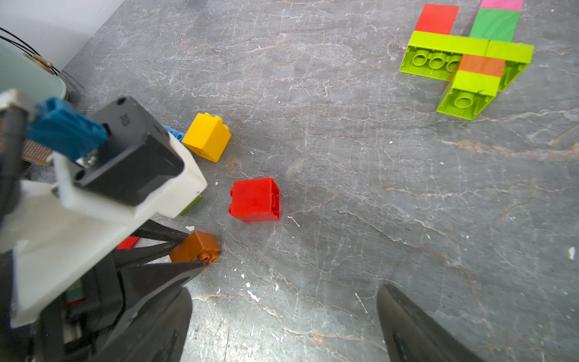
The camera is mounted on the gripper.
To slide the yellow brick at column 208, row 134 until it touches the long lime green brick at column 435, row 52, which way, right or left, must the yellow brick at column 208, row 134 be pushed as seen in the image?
Right.
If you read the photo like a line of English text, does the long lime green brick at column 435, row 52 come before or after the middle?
After.
